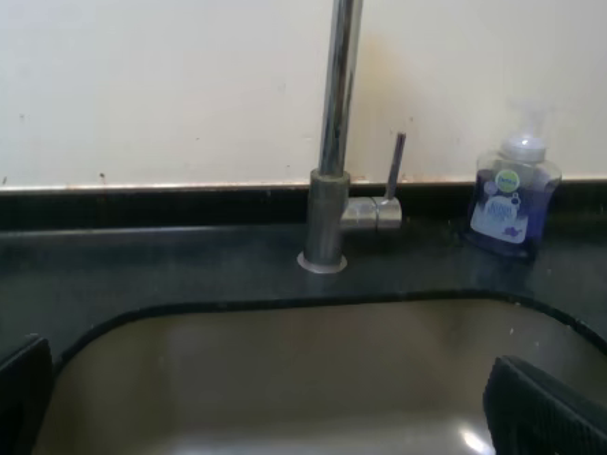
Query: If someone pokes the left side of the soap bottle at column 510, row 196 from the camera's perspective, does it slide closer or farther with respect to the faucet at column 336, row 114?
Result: farther
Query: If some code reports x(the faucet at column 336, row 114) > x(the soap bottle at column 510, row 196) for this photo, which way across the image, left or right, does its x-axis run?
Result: left
